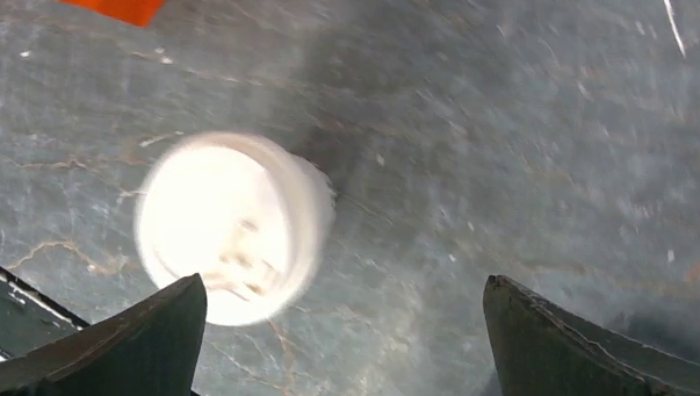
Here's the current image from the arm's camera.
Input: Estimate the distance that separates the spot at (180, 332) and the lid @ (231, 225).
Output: That's roughly 10.6 cm.
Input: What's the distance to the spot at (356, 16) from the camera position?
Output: Close to 32.4 cm.
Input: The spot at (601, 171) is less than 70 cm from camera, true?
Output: yes
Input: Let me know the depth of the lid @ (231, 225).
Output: Estimated at 22.6 cm.
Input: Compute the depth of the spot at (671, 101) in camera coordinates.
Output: Roughly 29.8 cm.
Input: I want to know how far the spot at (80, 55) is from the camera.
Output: Looks like 35.9 cm.
